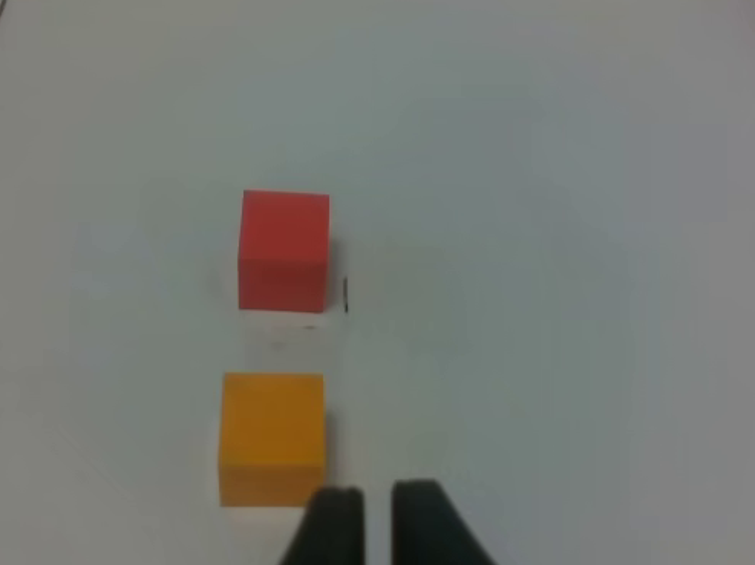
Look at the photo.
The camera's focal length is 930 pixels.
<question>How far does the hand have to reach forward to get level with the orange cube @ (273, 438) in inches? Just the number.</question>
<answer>8.2</answer>
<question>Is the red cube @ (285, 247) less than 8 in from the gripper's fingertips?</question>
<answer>no</answer>
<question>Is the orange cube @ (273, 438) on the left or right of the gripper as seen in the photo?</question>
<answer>left</answer>
